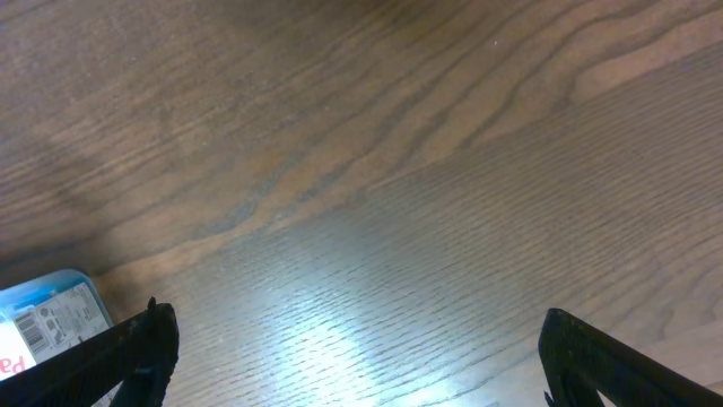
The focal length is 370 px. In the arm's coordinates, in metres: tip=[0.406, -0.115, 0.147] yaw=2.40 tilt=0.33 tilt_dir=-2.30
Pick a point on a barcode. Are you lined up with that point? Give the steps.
Barcode: pixel (26, 323)
Going straight down, the gripper lands at: (360, 230)
Error right in the picture ≈ -0.189 m
Error up in the picture ≈ -0.047 m
Picture right, in the arm's axes = (cos(yaw), sin(yaw)) = (cos(2.40), sin(2.40)) = (-0.737, 0.675)
Picture up, in the arm's axes = (-sin(yaw), cos(yaw)) = (-0.675, -0.737)
Move = error right × picture right + error up × picture up = -0.189 × (-0.737, 0.675) + (-0.047) × (-0.675, -0.737) = (0.171, -0.093) m
New position = tip + move = (0.406, -0.115) + (0.171, -0.093) = (0.577, -0.208) m
Length of the move = √(0.171² + (-0.093)²) = 0.195 m
Lined up (within 0.02 m)? 0.195 ≥ 0.02, so no
